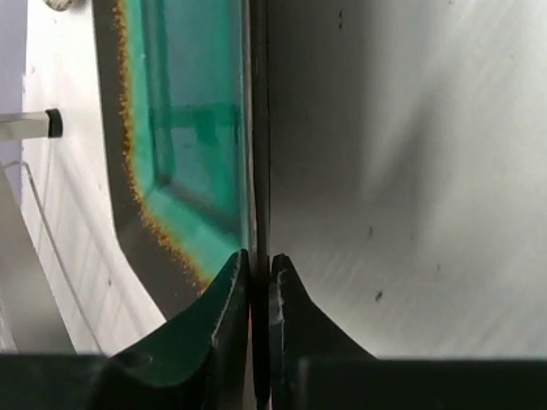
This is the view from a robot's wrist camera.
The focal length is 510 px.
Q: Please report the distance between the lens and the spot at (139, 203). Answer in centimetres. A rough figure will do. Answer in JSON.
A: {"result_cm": 27}
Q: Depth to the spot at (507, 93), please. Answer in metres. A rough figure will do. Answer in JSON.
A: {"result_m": 0.13}
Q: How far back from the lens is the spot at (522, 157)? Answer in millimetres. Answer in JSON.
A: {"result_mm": 125}
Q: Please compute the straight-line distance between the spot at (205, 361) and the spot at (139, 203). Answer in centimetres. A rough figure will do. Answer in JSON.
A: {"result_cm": 20}
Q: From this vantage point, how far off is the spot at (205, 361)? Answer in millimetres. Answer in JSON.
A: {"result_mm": 76}
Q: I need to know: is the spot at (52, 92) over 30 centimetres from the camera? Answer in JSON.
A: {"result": true}
